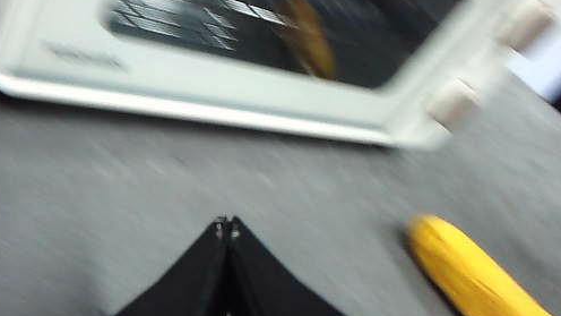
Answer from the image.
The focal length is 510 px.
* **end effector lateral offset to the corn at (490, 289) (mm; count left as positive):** -161
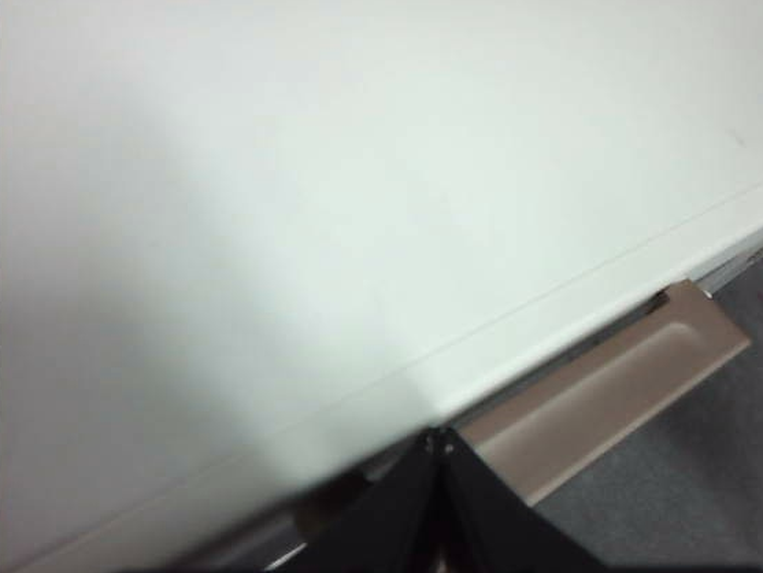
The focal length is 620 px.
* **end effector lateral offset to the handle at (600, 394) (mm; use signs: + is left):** -40
